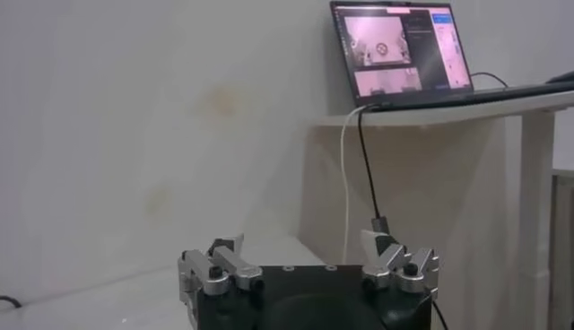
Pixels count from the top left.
Input: Estimate the distance from the camera to the laptop seen at 401,48. I need it in millimeters. Return JSON.
Output: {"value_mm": 688}
Input: Estimate the distance from the camera to the surface at 551,94. I need it in millimeters. Return JSON.
Output: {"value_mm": 439}
Input: Estimate the distance from the camera to the surface at 455,217. I need it in millimeters. Return JSON.
Output: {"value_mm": 882}
